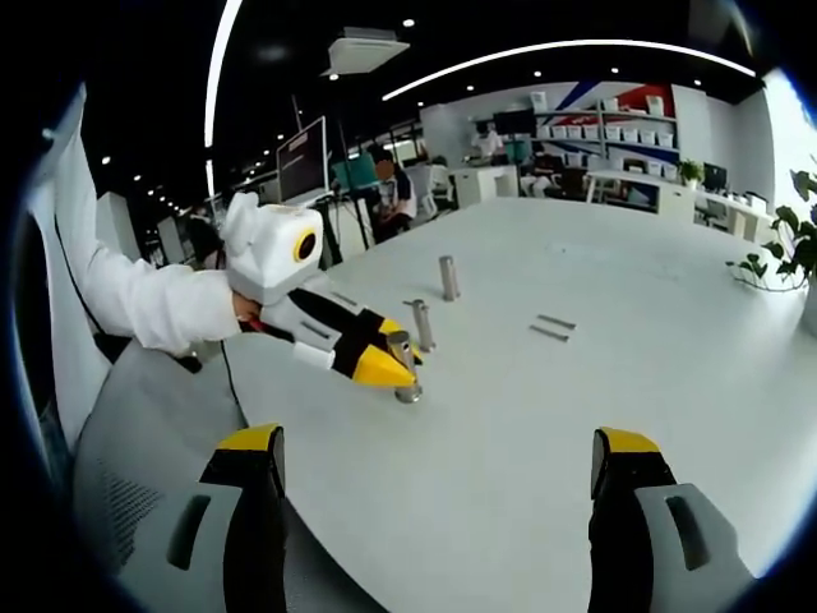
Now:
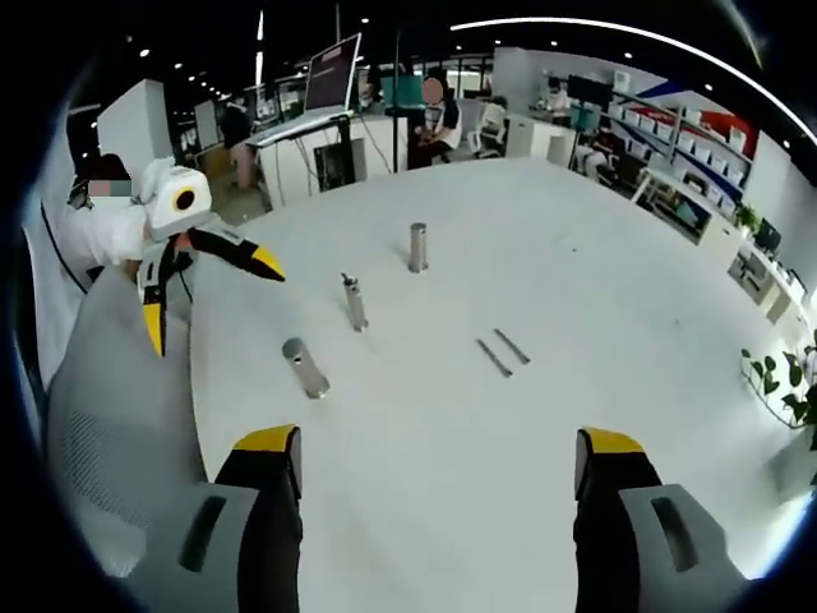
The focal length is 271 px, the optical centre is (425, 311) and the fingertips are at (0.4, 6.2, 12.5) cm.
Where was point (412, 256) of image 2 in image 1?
[446, 287]
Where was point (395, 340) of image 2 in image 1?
[463, 347]
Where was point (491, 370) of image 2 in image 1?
[550, 341]
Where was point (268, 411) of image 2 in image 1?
[365, 430]
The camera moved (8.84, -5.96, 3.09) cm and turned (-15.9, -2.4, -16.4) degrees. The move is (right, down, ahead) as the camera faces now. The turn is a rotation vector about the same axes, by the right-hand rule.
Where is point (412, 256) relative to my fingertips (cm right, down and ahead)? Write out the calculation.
Same point in image 1: (446, 287)
Lens distortion: small
With the camera's turn undone = (446, 287) rotated by (15.9, 2.4, 16.4) degrees = (477, 217)
Shift in x = 477 - 412 = 65 px
Pixels from centre = 477 - 425 = 52 px
Depth = (focal length × move right - pixels from centre × move ahead) / shift = (271 × 8.84 - 52 × 3.09) / 65 = (2395.64 - 160.68) / 65 = 2234.96 / 65 = 34.4 cm
Right of the camera ≈ -1.6 cm
Down from the camera ≈ -7.2 cm
Offset = (right, down, depth) - fingertips = (-1.6, -7.2, 34.4) - (0.4, 6.2, 12.5) = (-2.0, -13.4, 21.9) cm
Between the fingers? no
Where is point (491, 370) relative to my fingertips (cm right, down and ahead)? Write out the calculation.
Same point in image 1: (550, 341)
Lens distortion: too large to triangulate
Depth ≈ 25.2 cm
Right of the camera ≈ 6.4 cm
Down from the camera ≈ 5.7 cm
Offset = (right, down, depth) - fingertips = (6.4, 5.7, 25.2) - (0.4, 6.2, 12.5) = (6.0, -0.5, 12.7) cm
Between the fingers? no
